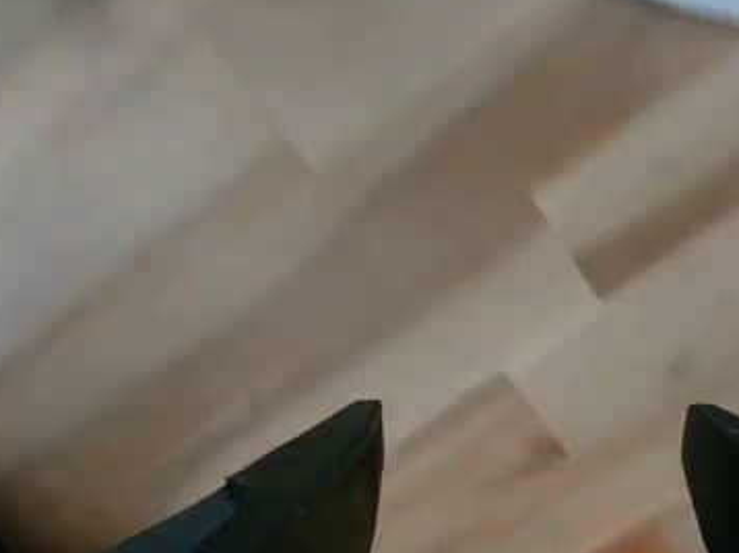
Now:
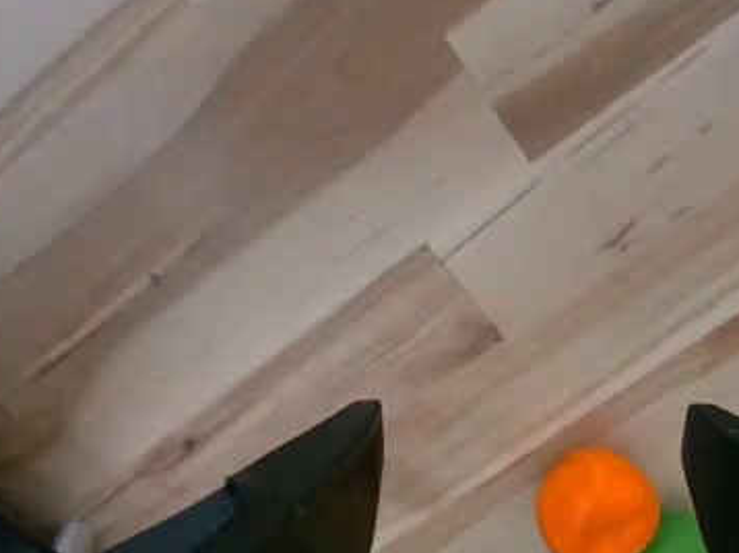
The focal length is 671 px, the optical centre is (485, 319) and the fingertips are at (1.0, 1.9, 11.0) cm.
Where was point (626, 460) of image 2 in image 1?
out of view
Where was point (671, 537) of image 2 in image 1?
out of view
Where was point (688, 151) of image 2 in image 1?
out of view
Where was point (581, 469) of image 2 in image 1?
out of view
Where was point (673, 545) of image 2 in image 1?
out of view
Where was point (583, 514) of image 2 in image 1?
out of view
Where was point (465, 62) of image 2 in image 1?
[547, 216]
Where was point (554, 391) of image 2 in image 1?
[611, 501]
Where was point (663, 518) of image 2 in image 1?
out of view
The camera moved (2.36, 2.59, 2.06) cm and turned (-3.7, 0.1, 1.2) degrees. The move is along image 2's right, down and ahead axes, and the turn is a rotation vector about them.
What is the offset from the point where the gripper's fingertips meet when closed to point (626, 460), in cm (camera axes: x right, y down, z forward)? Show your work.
In image 1: out of view, so can't triangulate
Estimated depth: about 23.2 cm
Right of the camera = (x - centre x) * depth / focal length = (626 - 485) * 23.2 / 671 = 4.9 cm
Down from the camera = (y - centre y) * depth / focal length = (460 - 319) * 23.2 / 671 = 4.9 cm
From the fingertips = (right, down, depth) - fingertips = (4.9, 4.9, 23.2) - (1.0, 1.9, 11.0) = (3.9, 3.0, 12.2) cm
Between the fingers? no
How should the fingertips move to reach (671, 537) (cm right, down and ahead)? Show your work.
In image 1: out of view, so can't triangulate
Estimated depth: about 23.8 cm
Right of the camera = (x - centre x) * depth / focal length = (671 - 485) * 23.8 / 671 = 6.6 cm
Down from the camera = (y - centre y) * depth / focal length = (537 - 319) * 23.8 / 671 = 7.7 cm
From the fingertips = (right, down, depth) - fingertips = (6.6, 7.7, 23.8) - (1.0, 1.9, 11.0) = (5.6, 5.8, 12.8) cm
Between the fingers? no
